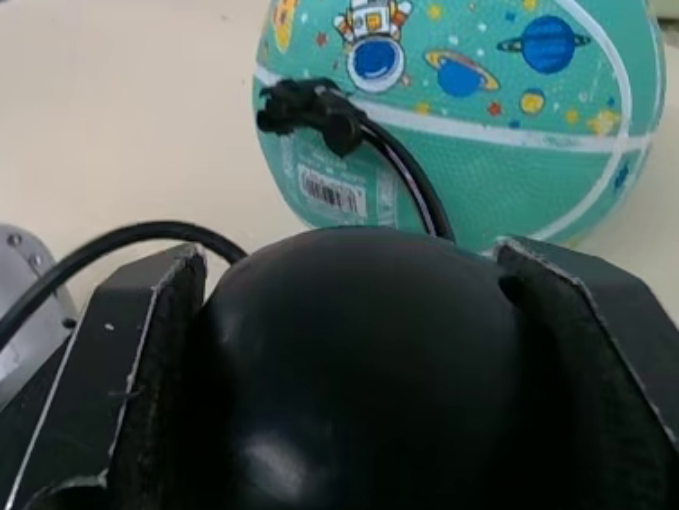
how far away is the surface at 371,199 from the camera in this shot
(in millimetres) -> around 249 mm
How far does the black handle at 362,391 sit from the ball at 479,65? (in millimetres) -> around 181 mm
Camera-to-black handle at 362,391 range? (in millimetres) -> around 72 mm
The surface at 523,161 from the surface at 647,300, distance? (in millimetres) -> around 171 mm
Could you estimate how far the ball at 479,65 is from the camera? (in millimetres) -> around 231 mm
